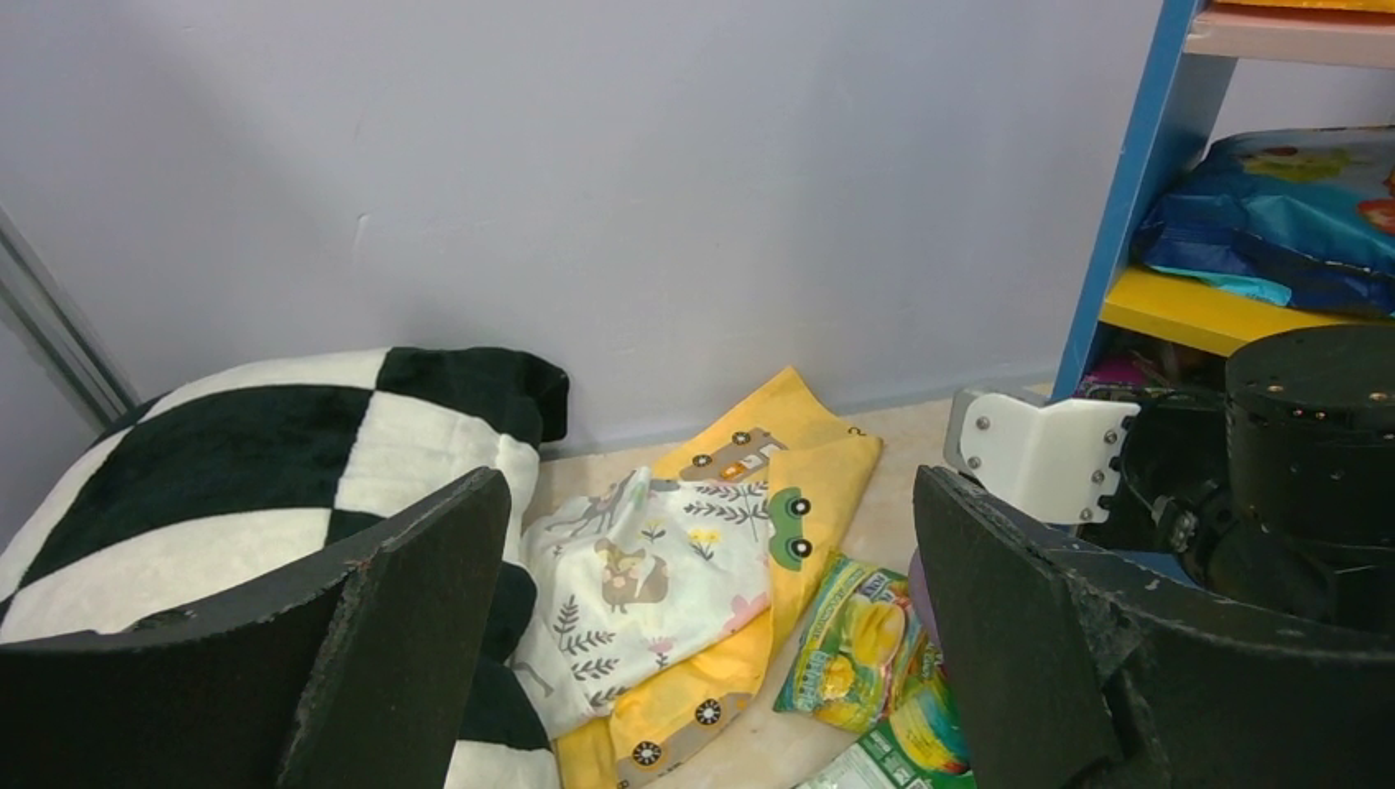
The yellow-green bag is roughly 7.7 cm across.
In camera coordinates, the yellow printed cloth has a depth of 56.2 cm.
The overall length of the yellow-green bag works out to 12.1 cm.
The segment joining the yellow printed cloth @ (801, 569) and the yellow-green bag @ (854, 633) has a length of 7.4 cm.
As far as I can tell, the yellow-green bag is 50.1 cm from the camera.
